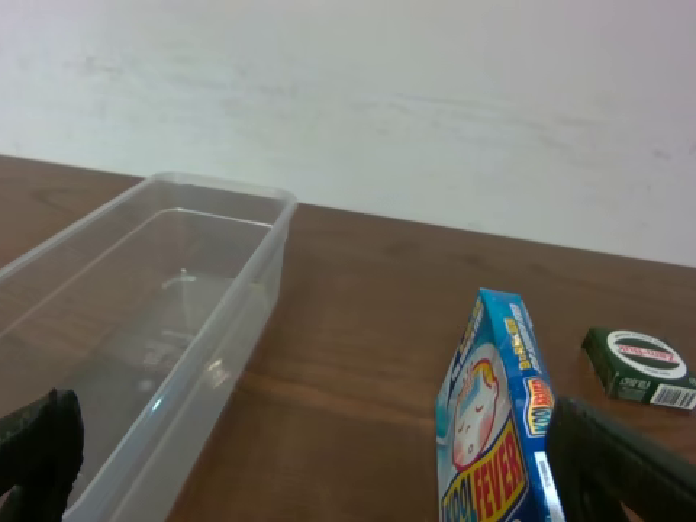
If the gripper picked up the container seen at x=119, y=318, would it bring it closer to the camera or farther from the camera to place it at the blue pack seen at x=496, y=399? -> closer
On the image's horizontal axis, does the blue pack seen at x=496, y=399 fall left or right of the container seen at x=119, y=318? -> right
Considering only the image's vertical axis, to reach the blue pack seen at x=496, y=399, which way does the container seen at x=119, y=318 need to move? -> down
